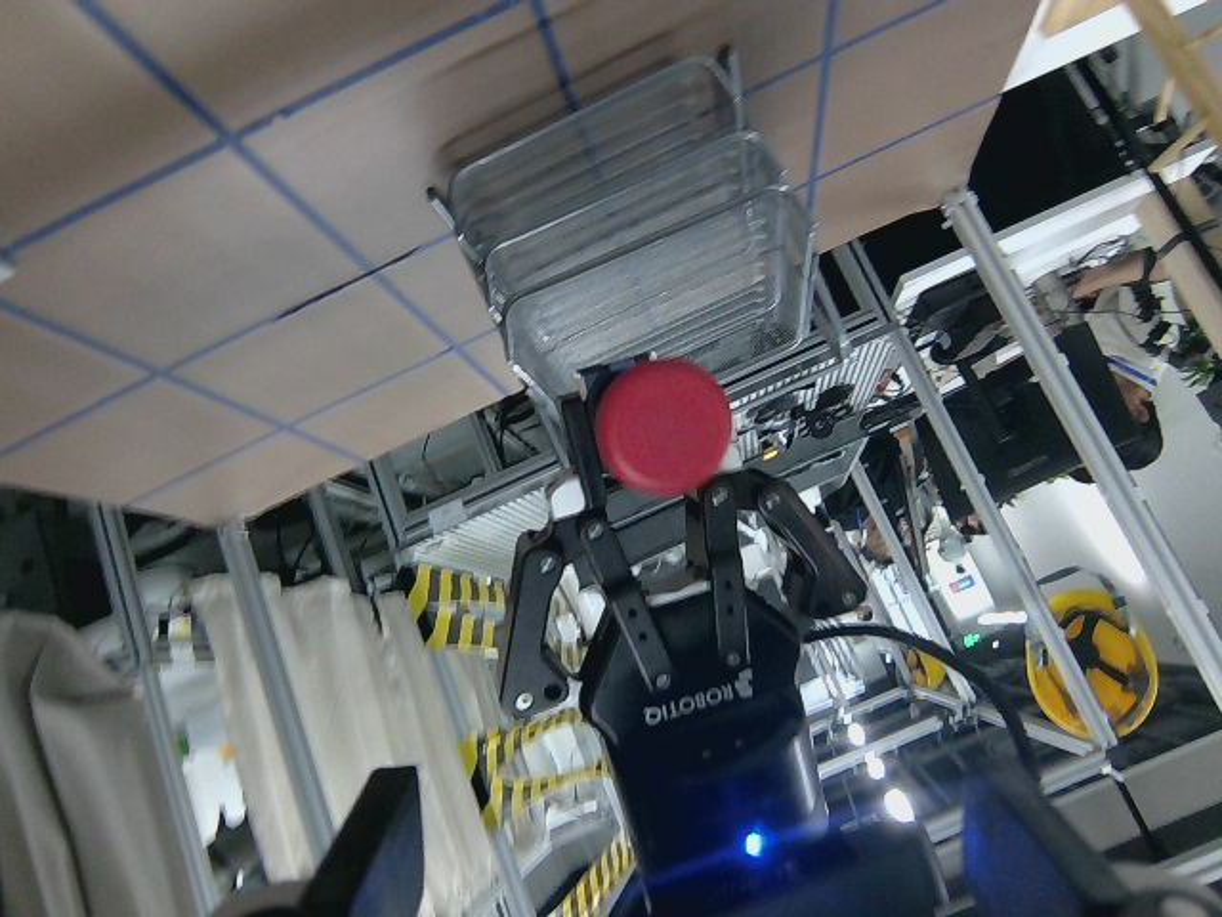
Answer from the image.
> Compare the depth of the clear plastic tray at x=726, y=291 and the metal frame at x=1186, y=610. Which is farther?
the metal frame
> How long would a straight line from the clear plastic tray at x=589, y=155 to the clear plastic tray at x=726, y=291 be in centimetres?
18cm
